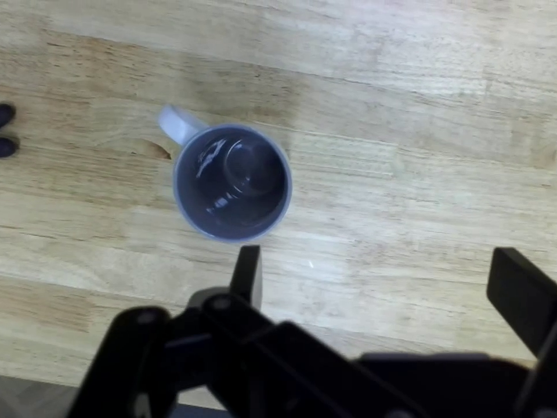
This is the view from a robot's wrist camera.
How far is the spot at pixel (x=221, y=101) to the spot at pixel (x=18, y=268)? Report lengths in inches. 11.2
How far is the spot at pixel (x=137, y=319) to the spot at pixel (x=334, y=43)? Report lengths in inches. 13.9
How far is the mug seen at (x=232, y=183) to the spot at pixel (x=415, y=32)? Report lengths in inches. 8.8
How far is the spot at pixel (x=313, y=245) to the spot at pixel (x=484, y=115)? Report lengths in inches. 8.2
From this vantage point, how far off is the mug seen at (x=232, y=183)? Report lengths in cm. 42.7
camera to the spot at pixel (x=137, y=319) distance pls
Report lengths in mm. 107
